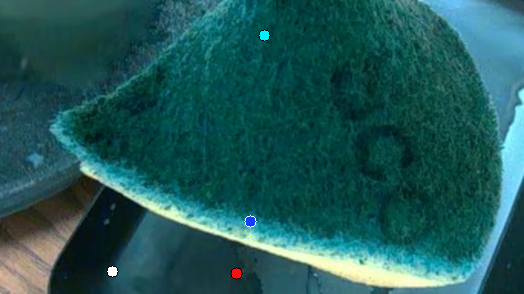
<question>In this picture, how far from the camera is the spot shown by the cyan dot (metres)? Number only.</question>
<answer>0.071</answer>
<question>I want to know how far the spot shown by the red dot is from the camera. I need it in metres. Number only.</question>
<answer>0.257</answer>
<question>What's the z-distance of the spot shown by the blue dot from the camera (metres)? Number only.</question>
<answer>0.068</answer>
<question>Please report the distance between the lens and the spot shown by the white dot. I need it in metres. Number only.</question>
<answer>0.263</answer>
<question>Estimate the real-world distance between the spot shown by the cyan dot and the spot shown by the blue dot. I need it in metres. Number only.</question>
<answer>0.026</answer>
